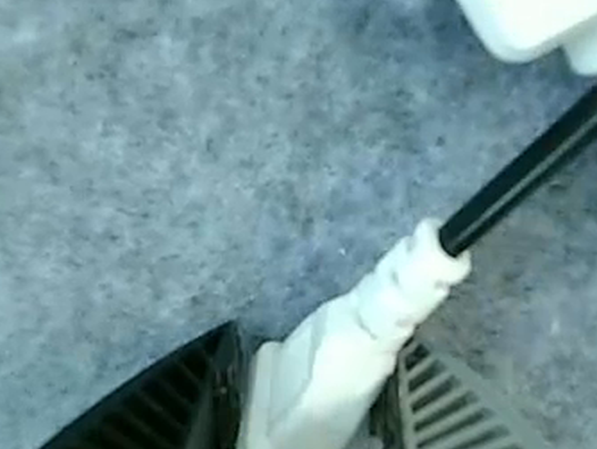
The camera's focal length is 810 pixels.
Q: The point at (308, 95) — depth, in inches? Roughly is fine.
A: 4 in.
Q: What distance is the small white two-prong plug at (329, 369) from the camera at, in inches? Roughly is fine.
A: 4 in.
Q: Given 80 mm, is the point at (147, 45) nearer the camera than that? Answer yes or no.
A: No.
